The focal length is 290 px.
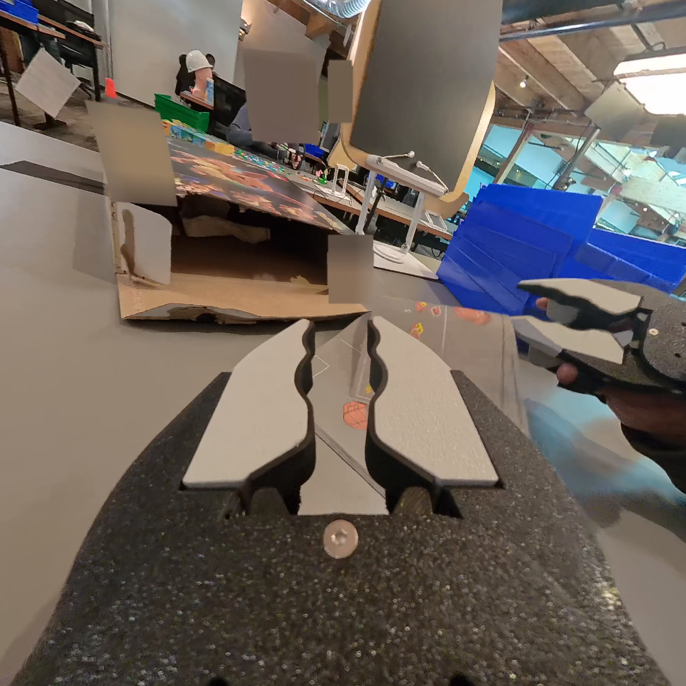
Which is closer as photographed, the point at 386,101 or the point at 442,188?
the point at 386,101

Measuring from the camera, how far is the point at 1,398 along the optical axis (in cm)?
14.8

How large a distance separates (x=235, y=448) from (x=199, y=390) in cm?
14.5

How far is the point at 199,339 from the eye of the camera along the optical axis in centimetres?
23.2

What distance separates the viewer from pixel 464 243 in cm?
59.2

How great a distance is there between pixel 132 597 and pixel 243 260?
0.37m

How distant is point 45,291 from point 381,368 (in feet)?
0.87

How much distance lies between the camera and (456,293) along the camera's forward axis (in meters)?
0.59

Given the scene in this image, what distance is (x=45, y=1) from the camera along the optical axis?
10.842 feet

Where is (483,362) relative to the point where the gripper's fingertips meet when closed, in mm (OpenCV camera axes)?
(123, 27, 108)

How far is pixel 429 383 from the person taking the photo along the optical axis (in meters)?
0.09

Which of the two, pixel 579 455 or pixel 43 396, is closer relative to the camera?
pixel 43 396

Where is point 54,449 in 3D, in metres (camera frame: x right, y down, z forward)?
(-0.140, 0.052, 0.139)

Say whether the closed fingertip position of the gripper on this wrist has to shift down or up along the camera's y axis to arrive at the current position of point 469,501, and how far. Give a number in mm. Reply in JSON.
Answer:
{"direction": "down", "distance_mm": 42}

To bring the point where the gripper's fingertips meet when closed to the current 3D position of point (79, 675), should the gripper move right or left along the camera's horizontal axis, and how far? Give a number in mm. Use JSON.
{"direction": "left", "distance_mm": 33}

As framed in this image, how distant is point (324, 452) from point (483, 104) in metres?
0.77

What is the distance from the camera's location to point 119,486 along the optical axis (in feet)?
0.20

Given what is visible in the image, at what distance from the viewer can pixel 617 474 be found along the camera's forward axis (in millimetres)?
303

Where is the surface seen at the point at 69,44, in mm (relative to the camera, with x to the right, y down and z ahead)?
(-3452, -3767, 3628)

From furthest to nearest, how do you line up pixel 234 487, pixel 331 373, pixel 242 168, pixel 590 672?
pixel 242 168 → pixel 331 373 → pixel 234 487 → pixel 590 672

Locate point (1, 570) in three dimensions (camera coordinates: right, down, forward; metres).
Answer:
(-0.125, 0.083, 0.105)

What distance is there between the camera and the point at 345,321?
345 millimetres

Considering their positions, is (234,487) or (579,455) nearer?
(234,487)

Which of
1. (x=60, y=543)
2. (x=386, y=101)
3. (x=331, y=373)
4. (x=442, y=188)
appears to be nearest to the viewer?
(x=60, y=543)

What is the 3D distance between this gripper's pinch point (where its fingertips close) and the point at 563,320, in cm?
28.2

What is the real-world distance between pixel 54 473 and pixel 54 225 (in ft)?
0.89

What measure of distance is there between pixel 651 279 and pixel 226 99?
380.8cm
